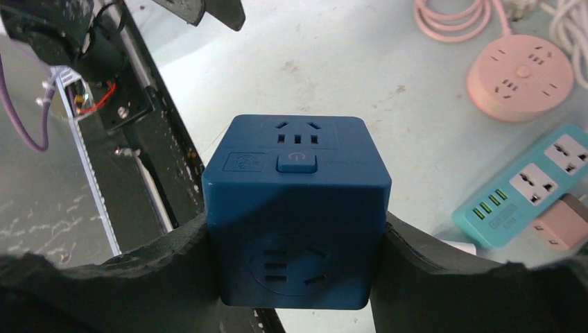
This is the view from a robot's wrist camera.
Measured from the camera, is the surface at column 136, row 194 farther than the surface at column 263, row 220? Return a boolean.
True
In terms of distance to the camera, which is greater: the surface at column 204, row 313 or the surface at column 317, row 35?
The surface at column 317, row 35.
From the camera, how far is the surface at column 19, row 144?
Around 42.7 cm.
Of the surface at column 516, row 107 and the surface at column 210, row 100, which has the smaller depth?
The surface at column 516, row 107.
